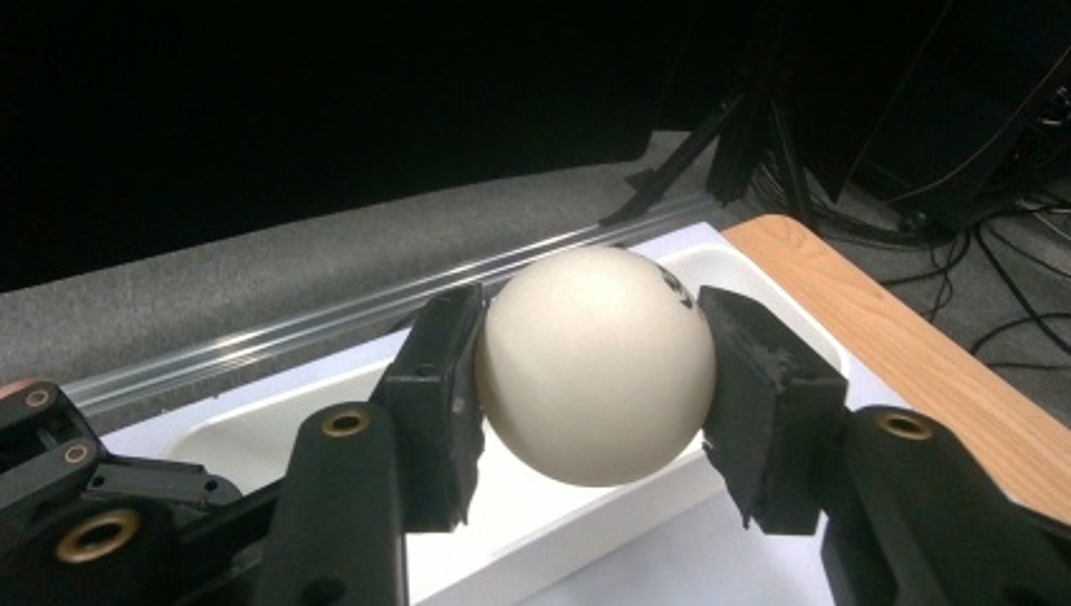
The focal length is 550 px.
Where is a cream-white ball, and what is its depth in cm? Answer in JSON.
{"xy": [589, 367], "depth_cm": 8.2}
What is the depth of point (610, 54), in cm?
117.4
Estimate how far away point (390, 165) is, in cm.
118.0
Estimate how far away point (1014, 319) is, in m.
1.24
